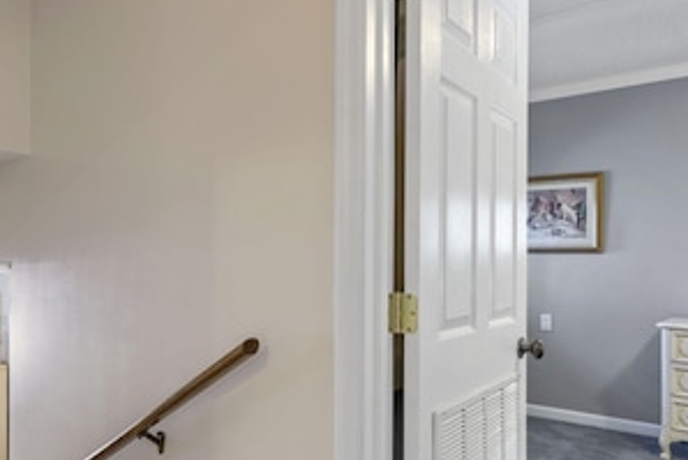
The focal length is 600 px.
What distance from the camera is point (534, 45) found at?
425cm

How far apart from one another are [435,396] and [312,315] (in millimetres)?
364

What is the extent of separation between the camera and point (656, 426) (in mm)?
4759

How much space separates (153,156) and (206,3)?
47 cm

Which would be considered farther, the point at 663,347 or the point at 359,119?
the point at 663,347

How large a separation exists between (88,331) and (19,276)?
579 millimetres

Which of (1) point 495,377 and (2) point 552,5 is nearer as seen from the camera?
(1) point 495,377

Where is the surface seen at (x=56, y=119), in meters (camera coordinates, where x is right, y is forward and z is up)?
(-1.11, 2.16, 0.43)

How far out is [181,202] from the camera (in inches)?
67.6

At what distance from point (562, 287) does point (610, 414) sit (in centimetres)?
103

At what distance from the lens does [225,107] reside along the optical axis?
5.35 ft

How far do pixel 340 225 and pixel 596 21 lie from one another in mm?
3148

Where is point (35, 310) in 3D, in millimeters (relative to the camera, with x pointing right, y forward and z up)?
(-1252, 2206, -326)

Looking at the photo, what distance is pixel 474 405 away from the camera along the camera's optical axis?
1712 millimetres

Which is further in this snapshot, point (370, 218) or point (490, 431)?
point (490, 431)

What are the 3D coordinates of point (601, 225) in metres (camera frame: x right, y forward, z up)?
(1.90, 5.05, 0.00)

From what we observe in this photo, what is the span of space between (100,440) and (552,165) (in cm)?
435

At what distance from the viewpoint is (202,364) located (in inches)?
63.8

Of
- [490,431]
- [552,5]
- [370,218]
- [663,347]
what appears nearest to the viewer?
[370,218]

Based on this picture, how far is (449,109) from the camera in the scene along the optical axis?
161 cm

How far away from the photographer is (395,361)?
4.81 feet

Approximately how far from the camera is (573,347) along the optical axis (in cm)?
511

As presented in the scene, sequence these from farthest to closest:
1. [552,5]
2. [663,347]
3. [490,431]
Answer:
[663,347] > [552,5] > [490,431]
